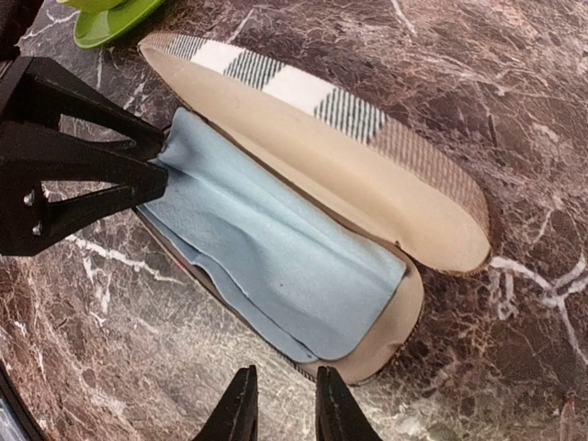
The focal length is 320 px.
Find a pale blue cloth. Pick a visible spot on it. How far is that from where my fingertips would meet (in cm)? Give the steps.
Where the fingertips would meet: pixel (286, 380), depth ≈ 9.4 cm
Pale blue cloth: pixel (310, 284), depth ≈ 13.1 cm
Forward = object depth - fingertip depth = 13.1 - 9.4 = 3.7 cm
Right of the fingertips ≈ 1.0 cm
Down from the fingertips ≈ -2.5 cm
Distance = sqrt(forward^2 + right^2 + down^2) = sqrt(3.7^2 + 1.0^2 + (-2.5)^2) = 4.6 cm
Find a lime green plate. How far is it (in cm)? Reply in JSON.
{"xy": [98, 28], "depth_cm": 22.1}
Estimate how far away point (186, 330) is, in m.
0.16
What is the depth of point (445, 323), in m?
0.12
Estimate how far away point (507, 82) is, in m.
0.12
